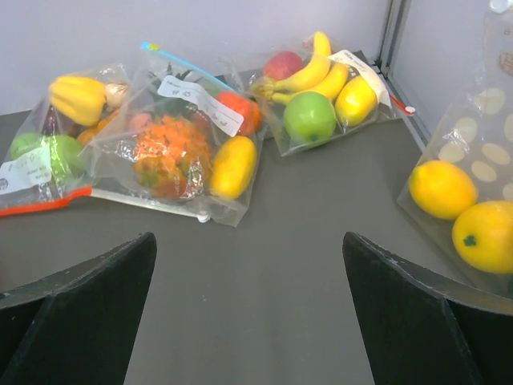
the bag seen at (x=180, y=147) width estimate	0.202 m
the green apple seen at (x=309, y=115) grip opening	0.076 m
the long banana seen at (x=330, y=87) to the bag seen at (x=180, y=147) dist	0.281 m
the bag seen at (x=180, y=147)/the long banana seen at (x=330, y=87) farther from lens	The long banana
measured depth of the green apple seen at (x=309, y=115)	0.453 m
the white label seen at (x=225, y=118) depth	0.438 m
